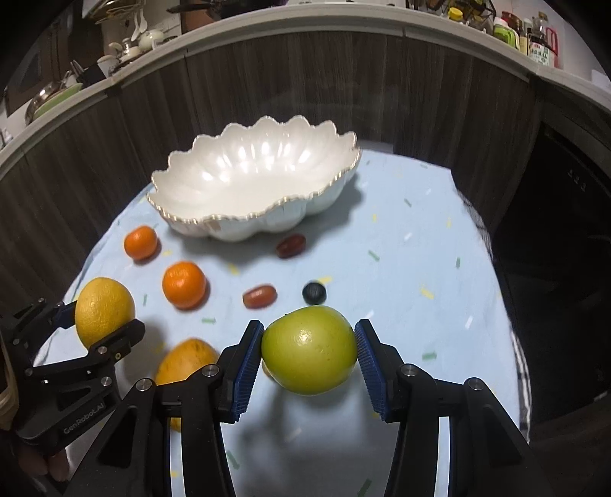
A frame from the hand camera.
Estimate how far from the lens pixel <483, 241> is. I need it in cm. Roughly 22.9 cm from the viewpoint.
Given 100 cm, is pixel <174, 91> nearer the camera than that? yes
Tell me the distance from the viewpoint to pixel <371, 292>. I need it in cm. The camera is 20.8 cm from pixel <371, 292>.
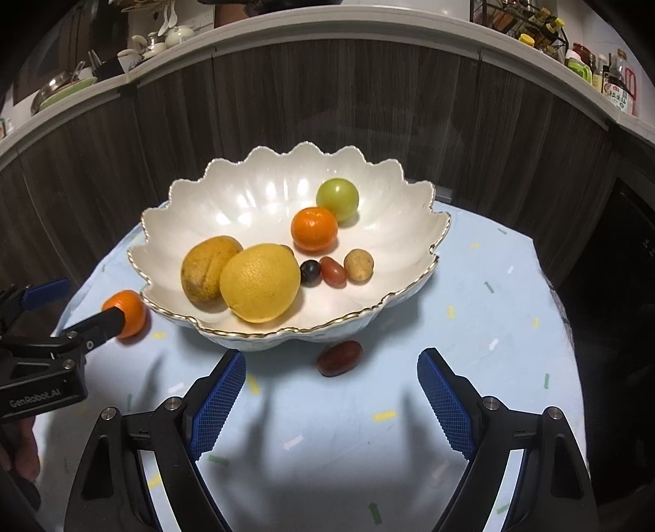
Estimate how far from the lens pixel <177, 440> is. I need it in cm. Roughly 5.3 cm from the viewpoint.
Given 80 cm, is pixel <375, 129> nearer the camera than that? yes
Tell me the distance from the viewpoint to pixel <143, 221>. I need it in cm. The camera is 18.6 cm from pixel <143, 221>.
